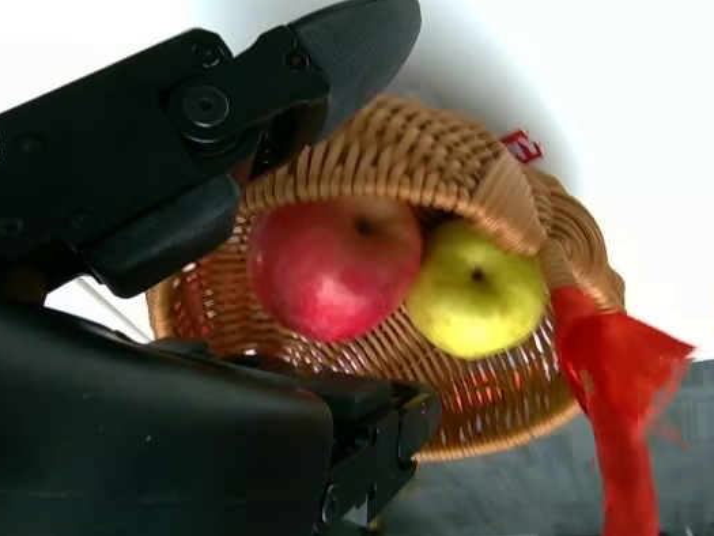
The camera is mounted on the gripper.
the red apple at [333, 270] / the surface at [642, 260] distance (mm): 195
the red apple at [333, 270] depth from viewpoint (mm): 212
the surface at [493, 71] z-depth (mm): 230
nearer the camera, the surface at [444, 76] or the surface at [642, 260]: surface at [444, 76]
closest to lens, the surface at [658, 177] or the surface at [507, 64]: surface at [507, 64]
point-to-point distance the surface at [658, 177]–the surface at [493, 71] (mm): 105
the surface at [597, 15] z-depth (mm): 210
